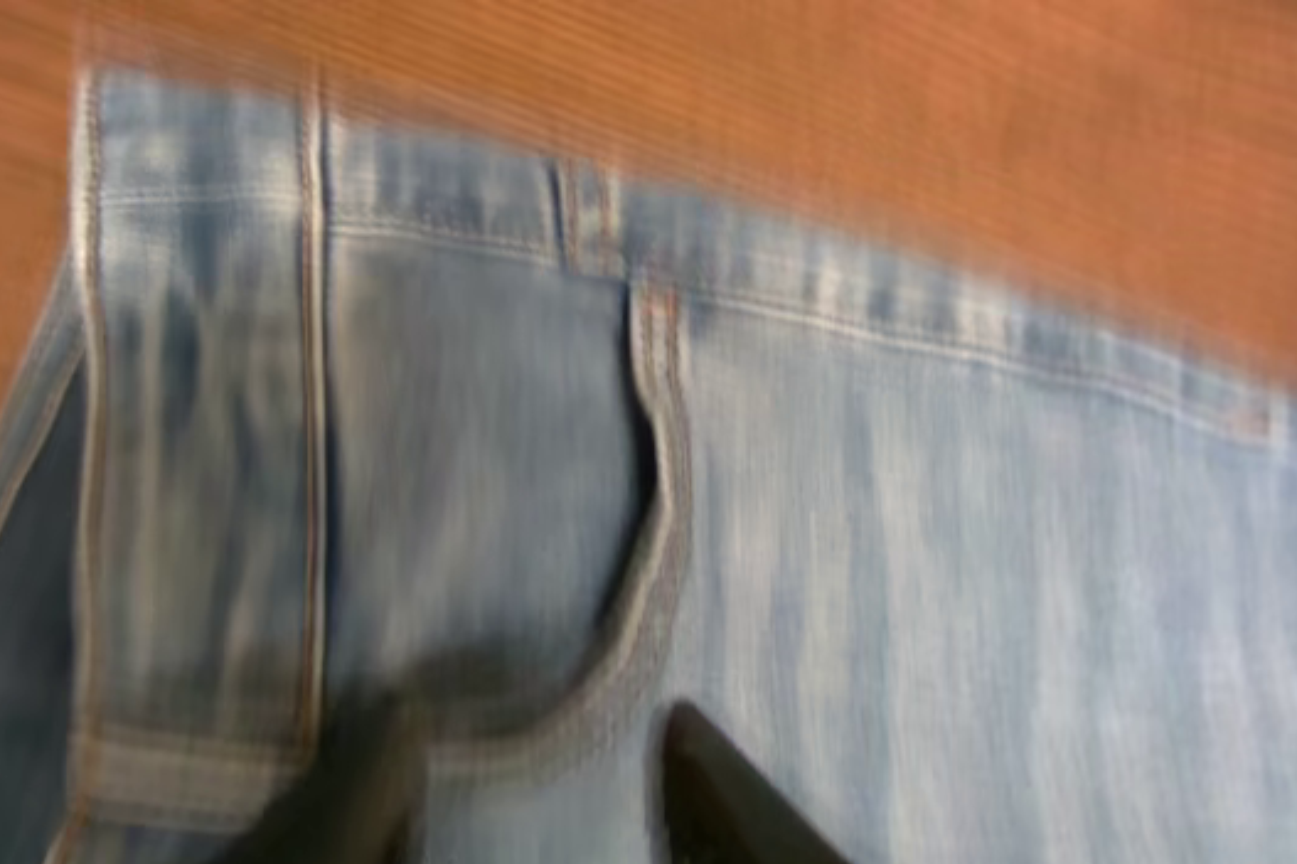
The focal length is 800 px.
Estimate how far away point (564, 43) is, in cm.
17.5
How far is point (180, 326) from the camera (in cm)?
14.2
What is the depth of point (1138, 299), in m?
0.19
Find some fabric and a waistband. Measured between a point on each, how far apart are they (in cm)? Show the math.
Fabric: at (574, 451), depth: about 15.6 cm
Waistband: at (422, 205), depth: about 15.5 cm
Gap in the image plane: about 5.6 cm
Depth gap = 15.6 - 15.5 = 0.1 cm
Total distance = sqrt(gap in the image plane^2 + depth gap^2) = sqrt(5.6^2 + 0.1^2) = 5.6 cm
